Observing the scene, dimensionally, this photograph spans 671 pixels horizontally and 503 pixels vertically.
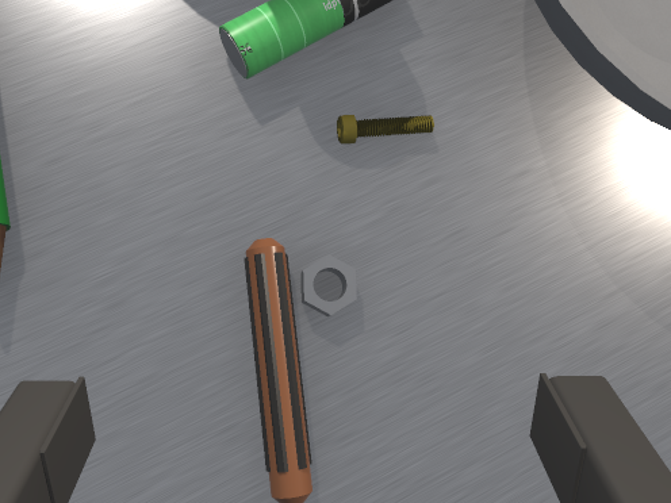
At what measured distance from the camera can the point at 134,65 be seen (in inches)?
8.01

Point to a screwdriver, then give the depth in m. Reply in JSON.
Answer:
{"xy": [280, 388], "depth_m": 0.182}

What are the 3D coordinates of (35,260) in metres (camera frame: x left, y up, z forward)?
(0.091, -0.003, 0.189)

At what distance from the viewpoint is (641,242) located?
220 mm

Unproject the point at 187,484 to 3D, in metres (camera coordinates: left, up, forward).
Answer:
(0.043, -0.068, 0.186)

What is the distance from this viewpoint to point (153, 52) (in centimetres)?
20.5

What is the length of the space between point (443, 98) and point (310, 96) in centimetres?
4.6

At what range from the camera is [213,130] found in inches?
8.03

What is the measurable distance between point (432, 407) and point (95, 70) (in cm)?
15.2

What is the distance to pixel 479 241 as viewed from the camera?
0.694 feet

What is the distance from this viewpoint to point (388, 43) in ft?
0.716

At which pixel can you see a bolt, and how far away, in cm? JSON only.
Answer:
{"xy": [380, 127], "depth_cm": 20.6}

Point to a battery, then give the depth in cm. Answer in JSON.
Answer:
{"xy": [317, 8], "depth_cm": 19.7}

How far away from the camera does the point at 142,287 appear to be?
7.60 inches

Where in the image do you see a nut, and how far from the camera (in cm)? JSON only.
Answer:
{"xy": [344, 276], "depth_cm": 19.5}

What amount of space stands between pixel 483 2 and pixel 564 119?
5.1 centimetres

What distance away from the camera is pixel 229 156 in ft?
0.668
